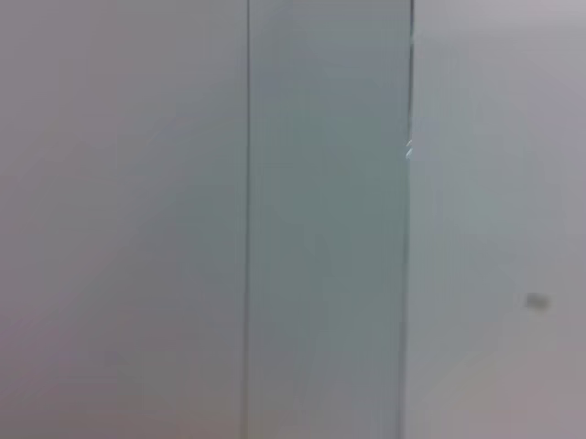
Say the depth of the surface at (x=498, y=369). Answer in inches. Number only.

33.7

How far away from the viewer does the surface at (x=515, y=108) sit (inches)? Number only.

32.6

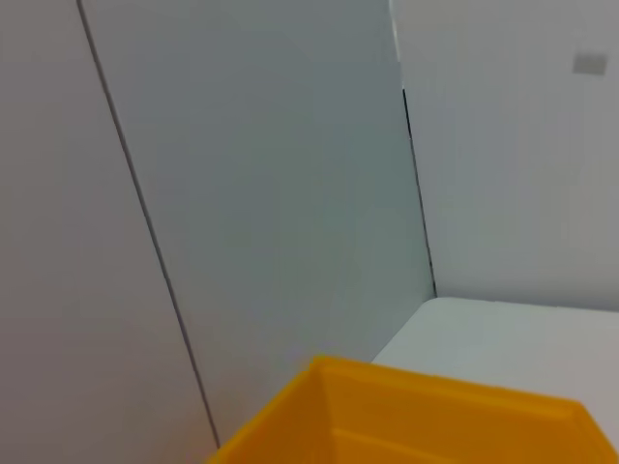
Say the depth of the surface at (x=366, y=275). Answer in inches. Number only.

25.3

How far away from the viewer does the surface at (x=242, y=255) sit (inches)? Number only.

18.9

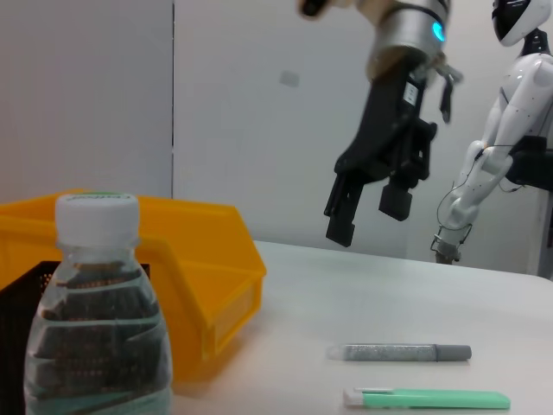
Say the depth of the surface at (x=242, y=171). Answer in inches. Number only.

34.8

How far away from the viewer does the surface at (x=443, y=148) sit (inches)? Number only.

96.9

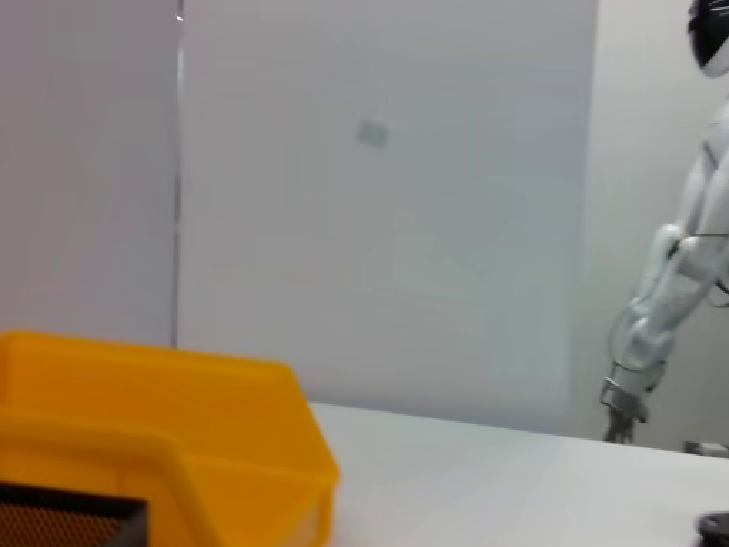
Say the depth of the surface at (x=654, y=529). Answer in inches. Number only.

23.4

How far away from the viewer does the surface at (x=639, y=140) sit (inches)? Number only.

96.5

